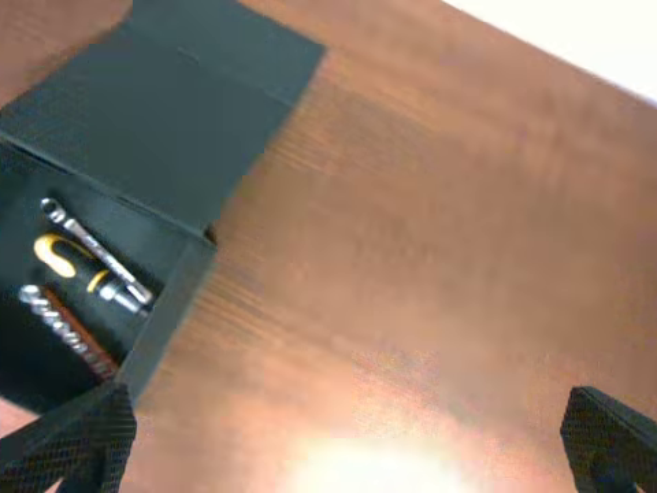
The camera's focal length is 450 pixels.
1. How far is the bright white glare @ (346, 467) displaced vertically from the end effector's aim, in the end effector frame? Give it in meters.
0.312 m down in the wrist view.
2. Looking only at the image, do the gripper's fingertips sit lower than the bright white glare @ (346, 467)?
No.
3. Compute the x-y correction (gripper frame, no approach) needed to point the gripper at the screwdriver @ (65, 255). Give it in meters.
It's 0.262 m left and 0.106 m down in the gripper's frame.
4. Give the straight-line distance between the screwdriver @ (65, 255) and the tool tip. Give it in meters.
About 0.406 m from the screwdriver @ (65, 255).
